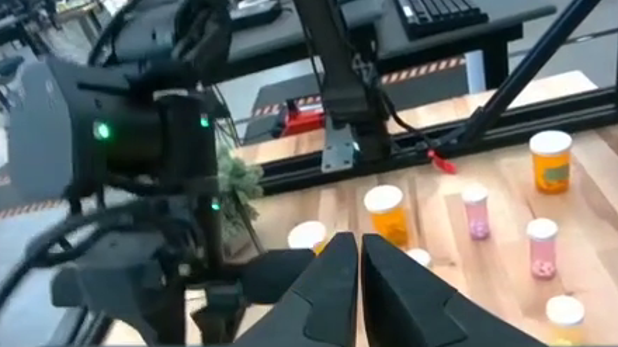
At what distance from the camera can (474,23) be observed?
870 mm

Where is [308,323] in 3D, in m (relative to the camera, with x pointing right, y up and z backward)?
(0.000, -0.021, -0.063)

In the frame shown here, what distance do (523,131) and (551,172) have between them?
12.8 centimetres

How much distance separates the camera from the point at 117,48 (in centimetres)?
31.4

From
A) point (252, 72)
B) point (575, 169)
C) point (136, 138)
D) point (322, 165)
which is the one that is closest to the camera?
point (136, 138)

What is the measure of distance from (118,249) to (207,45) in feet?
0.458

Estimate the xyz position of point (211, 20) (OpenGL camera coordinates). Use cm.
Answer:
(-6.7, 10.5, -31.3)

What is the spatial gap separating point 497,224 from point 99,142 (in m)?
0.445

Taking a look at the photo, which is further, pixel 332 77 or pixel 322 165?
pixel 322 165

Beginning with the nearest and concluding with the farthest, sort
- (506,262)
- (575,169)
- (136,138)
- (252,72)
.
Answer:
1. (136,138)
2. (506,262)
3. (575,169)
4. (252,72)

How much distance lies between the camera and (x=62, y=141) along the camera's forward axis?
9.32 inches

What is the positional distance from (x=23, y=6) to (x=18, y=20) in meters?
0.217

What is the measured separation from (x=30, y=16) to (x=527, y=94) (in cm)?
431.8

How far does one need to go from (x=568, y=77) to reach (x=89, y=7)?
170.26 inches

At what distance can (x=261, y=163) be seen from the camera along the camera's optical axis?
777 millimetres

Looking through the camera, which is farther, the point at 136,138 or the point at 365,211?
the point at 365,211

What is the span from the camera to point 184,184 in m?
0.300

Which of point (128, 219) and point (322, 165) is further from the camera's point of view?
point (322, 165)

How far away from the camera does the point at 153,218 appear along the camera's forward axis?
0.282 metres

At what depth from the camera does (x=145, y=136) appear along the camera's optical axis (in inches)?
10.90

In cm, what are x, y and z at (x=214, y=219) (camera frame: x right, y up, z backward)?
(-6.5, -3.2, -31.4)

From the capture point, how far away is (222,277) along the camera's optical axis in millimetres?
307

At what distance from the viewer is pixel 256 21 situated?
1010 millimetres
